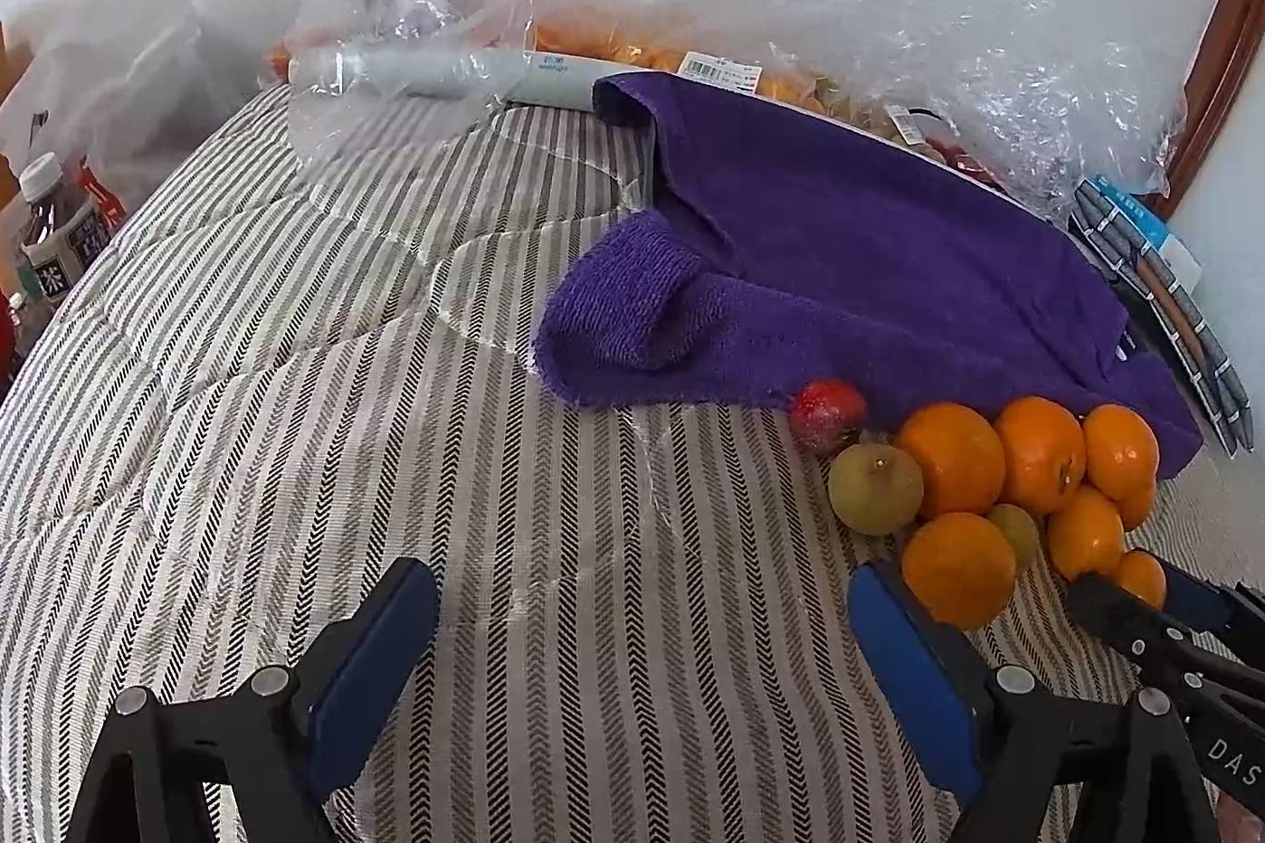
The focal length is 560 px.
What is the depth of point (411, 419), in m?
0.144
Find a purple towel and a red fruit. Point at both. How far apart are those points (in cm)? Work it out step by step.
Purple towel: at (796, 251), depth ~ 23.7 cm
Red fruit: at (826, 414), depth ~ 15.7 cm
Difference across the image ~ 7.4 cm
Depth difference = 23.7 - 15.7 = 8.0 cm
Total distance = sqrt(difference across the image**2 + depth difference**2) = sqrt(7.4**2 + 8.0**2) = 10.9 cm
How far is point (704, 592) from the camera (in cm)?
13.2
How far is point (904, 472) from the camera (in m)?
0.140
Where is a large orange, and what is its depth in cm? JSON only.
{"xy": [1042, 439], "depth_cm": 15.1}
